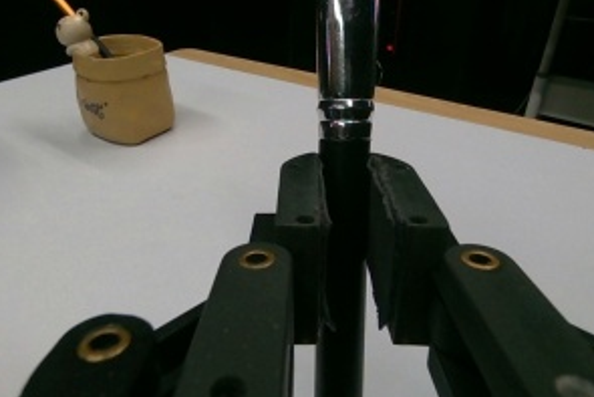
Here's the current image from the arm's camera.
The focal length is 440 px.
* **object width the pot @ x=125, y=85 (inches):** 3.1
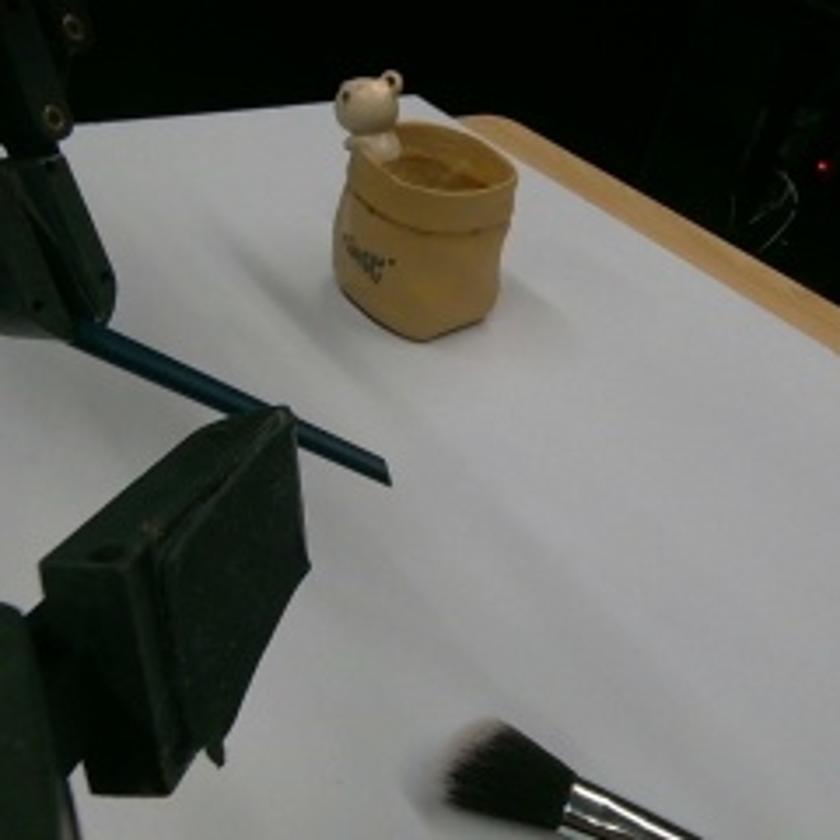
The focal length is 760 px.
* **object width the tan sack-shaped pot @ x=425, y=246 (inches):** 3.2
